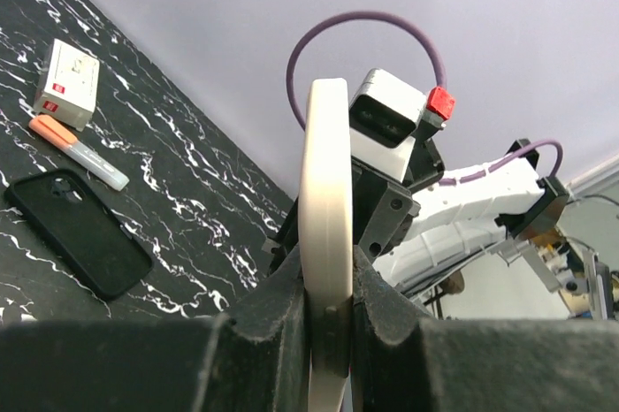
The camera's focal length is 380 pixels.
Seen from the camera, the small white box at 67,87 lies at a depth of 46 cm.
Lengthwise, the black case at 72,219 comes in at around 15 cm.
